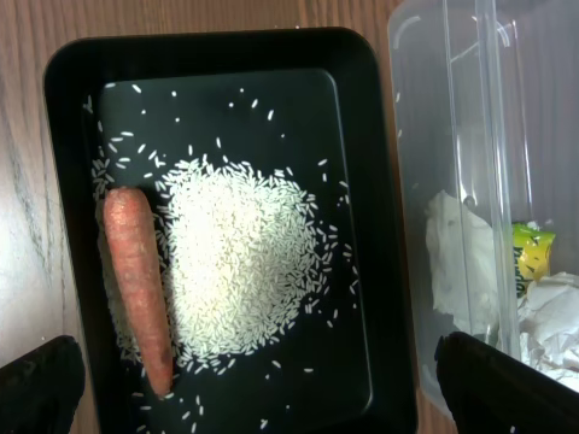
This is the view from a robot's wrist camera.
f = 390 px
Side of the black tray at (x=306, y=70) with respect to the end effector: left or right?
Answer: Right, that's it.
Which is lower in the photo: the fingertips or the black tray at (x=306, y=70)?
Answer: The fingertips are lower in the photo.
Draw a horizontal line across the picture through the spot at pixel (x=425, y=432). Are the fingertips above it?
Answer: Yes.
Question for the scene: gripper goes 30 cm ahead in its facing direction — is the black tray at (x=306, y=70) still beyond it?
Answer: no
